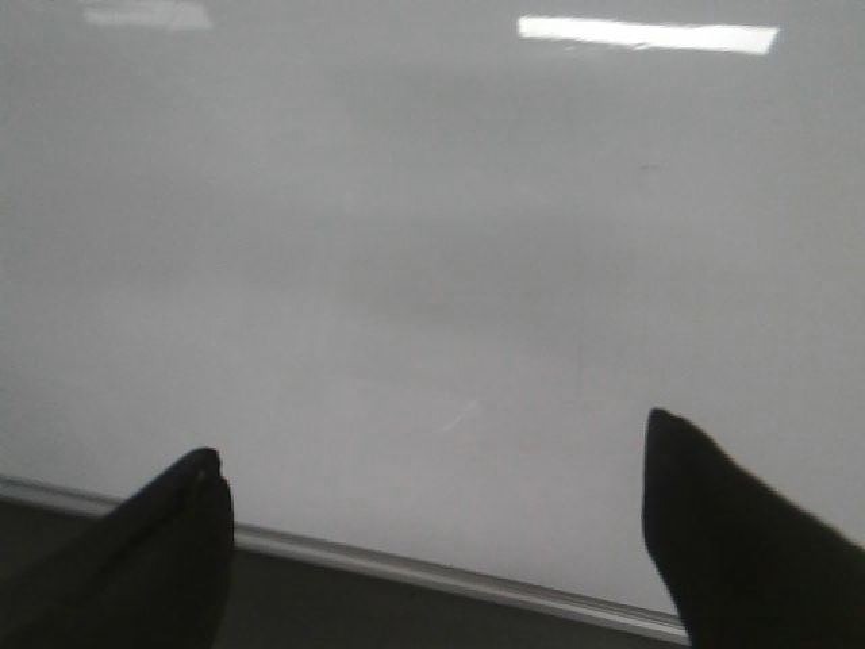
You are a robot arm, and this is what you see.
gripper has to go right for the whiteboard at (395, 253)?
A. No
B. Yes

A

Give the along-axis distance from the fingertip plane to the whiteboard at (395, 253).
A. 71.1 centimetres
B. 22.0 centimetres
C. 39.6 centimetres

B

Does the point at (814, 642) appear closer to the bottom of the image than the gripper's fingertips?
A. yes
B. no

A

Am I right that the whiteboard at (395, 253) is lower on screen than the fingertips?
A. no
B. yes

A

